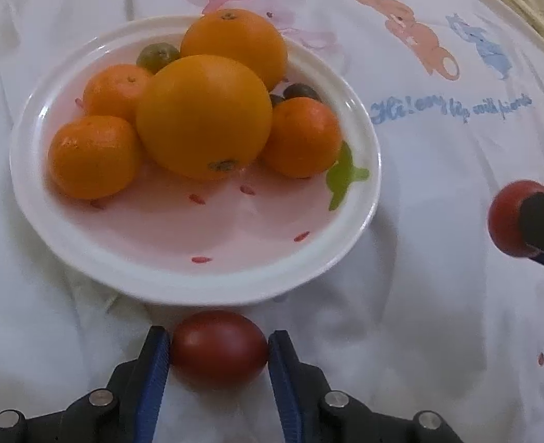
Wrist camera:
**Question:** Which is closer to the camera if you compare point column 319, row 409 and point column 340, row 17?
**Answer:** point column 319, row 409

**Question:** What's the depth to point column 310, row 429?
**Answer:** 6.8 cm

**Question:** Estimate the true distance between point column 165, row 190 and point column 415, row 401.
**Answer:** 17.2 cm

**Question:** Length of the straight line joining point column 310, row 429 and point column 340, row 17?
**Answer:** 30.0 cm

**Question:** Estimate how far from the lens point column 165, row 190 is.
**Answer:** 15.6 cm

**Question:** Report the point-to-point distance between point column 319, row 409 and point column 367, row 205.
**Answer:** 10.4 cm

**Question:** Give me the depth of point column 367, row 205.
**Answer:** 15.4 cm

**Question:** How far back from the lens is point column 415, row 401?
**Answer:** 13.8 cm

